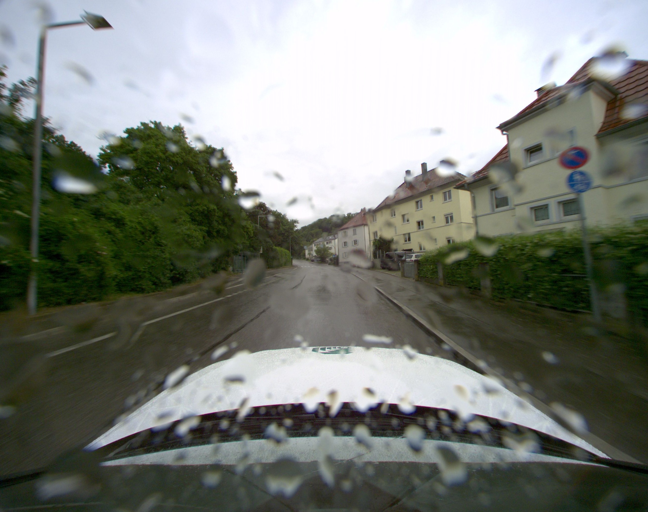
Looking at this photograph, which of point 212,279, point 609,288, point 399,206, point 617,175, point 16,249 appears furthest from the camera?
point 399,206

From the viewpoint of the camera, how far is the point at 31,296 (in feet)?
20.7

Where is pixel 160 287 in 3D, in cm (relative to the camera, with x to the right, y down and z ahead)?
(-768, 148, 1110)

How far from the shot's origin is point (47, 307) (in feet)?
22.6

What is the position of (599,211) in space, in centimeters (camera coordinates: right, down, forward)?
(1004, -159, 900)

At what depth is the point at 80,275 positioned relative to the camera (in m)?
7.32

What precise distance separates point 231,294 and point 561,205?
1470cm

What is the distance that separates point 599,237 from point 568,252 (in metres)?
0.62

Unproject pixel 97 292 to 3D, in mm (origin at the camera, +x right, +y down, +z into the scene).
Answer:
(-7648, 1246, 8029)

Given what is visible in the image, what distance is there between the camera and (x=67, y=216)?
299 inches

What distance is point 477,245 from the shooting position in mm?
7732

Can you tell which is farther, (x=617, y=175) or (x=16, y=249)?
(x=617, y=175)

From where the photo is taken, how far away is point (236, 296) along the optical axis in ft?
34.4

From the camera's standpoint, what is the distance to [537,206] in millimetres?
10840

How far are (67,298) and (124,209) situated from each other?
4.50 meters

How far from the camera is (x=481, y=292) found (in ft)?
24.8

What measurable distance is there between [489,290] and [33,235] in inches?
530

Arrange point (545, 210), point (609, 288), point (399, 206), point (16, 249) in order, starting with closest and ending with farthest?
point (609, 288) < point (16, 249) < point (545, 210) < point (399, 206)

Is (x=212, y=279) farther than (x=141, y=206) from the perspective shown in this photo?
Yes

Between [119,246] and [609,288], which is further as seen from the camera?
[119,246]

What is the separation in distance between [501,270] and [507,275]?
0.78ft

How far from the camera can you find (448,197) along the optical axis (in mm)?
29019

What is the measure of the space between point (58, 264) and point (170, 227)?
530 cm
